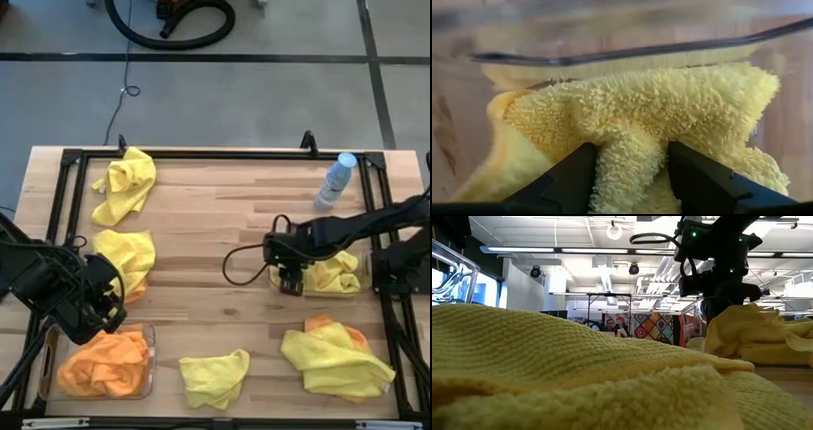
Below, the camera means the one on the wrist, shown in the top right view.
1. Which is further into the scene, the spot at 499,69 or the yellow towel @ 668,118?
the spot at 499,69
2. How far is the spot at 761,141 from me, looking through this camera? [inches] A rough figure will do. Don't use digits.
six inches
3. please estimate depth for the spot at 610,119
[inches] A rough figure will do. Don't use digits.
four inches
4. Which of these is closer to the viewer: the spot at 781,51 or the spot at 549,98?
the spot at 549,98
5. What is the depth value of the spot at 760,18? [inches] A rough figure will do. Don't use digits.
six inches
6. Depth reading at the spot at 802,179? [inches] A rough figure will do. Don't use digits.
six inches
7. Report the point-to-point distance between the yellow towel @ 668,118 and the spot at 760,18. [inches] A rough figure will do. Don't use digits.
three inches
8. How long would a straight line from the spot at 761,141 to the spot at 549,98 be? [inches] A rough figure will do. Don't use digits.
five inches
